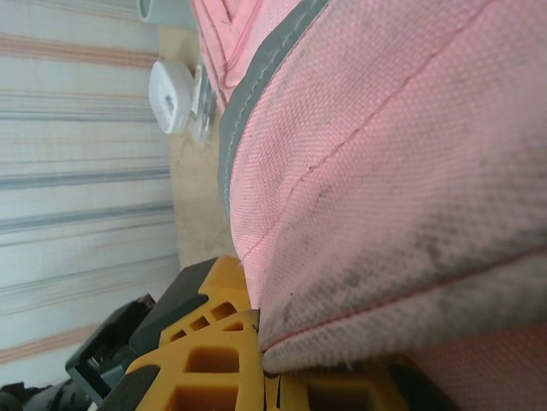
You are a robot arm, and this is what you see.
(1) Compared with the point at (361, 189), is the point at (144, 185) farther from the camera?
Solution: yes
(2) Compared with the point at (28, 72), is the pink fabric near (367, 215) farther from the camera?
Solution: no
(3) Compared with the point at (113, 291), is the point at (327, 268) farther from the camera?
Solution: no
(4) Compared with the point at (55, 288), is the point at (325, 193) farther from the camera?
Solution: no
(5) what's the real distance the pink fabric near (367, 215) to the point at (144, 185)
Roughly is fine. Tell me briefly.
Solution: About 68 cm, straight-line.
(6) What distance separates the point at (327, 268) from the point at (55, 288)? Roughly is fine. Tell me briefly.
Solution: Around 70 cm, point to point.
